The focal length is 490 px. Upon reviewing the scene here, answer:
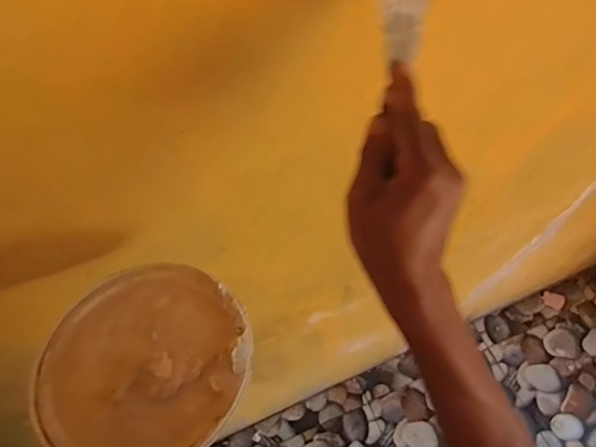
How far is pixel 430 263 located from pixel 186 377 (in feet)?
0.738

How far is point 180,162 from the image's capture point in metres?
0.417

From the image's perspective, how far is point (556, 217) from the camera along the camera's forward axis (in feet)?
3.264

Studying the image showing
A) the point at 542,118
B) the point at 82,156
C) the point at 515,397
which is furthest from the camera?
the point at 515,397

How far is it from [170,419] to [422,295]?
0.737 ft

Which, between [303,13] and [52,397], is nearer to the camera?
[303,13]

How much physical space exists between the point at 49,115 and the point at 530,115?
550mm

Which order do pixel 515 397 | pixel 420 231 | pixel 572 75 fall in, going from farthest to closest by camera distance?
1. pixel 515 397
2. pixel 572 75
3. pixel 420 231

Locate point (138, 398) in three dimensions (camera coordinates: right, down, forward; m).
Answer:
(-0.126, 0.139, 0.399)

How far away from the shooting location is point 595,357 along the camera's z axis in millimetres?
1468

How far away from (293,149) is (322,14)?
14.1 cm

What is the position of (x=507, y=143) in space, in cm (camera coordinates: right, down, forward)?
(28.6, -11.0, 65.2)

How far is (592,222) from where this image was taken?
3.837ft

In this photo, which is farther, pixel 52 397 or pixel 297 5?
pixel 52 397

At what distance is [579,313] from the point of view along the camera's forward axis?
153.9 centimetres

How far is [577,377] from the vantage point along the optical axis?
1449 millimetres

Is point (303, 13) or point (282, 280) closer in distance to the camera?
point (303, 13)

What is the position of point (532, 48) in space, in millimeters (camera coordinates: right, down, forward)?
(246, -183, 495)

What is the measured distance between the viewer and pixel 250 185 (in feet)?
1.608

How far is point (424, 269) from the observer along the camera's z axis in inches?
11.87

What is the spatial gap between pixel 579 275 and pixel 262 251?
138.6 cm

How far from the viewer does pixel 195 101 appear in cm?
37.2

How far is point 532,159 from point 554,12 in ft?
1.004
